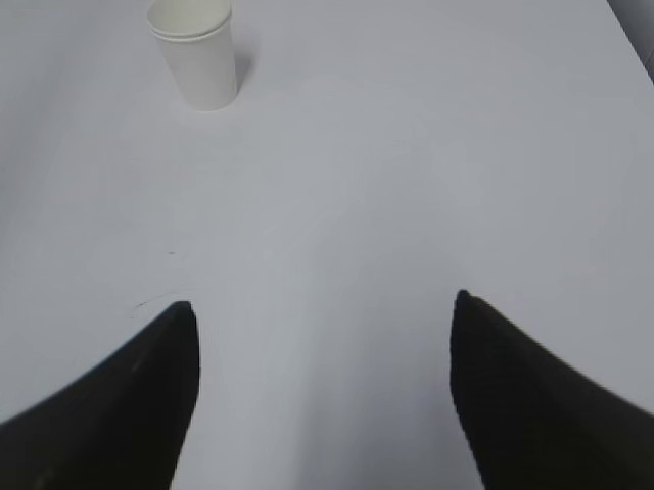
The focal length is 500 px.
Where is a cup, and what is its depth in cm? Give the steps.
Position in the image: (195, 51)
Edges: (164, 57), (234, 49)
Size in pixels = sqrt((234 - 164)**2 + (57 - 49)**2) = 70 px
Real size ~ 6.1 cm
Distance from the camera = focal length * real size / size in pixels = 500 * 6.1 / 70 = 43.6 cm
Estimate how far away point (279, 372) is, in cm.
32.8
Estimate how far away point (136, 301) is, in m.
0.363
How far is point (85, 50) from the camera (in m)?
0.559
